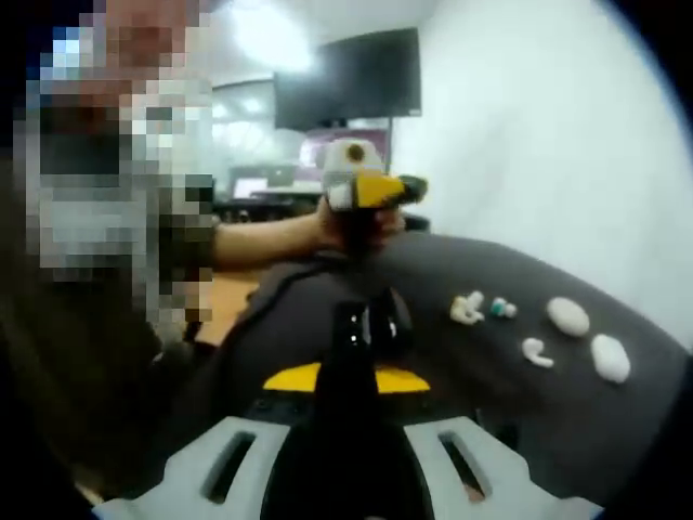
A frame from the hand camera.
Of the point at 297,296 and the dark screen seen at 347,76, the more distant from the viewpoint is the dark screen seen at 347,76.
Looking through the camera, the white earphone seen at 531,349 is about 12.5 centimetres away.
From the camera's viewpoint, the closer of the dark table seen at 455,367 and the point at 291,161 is the dark table seen at 455,367.
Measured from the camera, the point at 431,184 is 130.1 centimetres away.
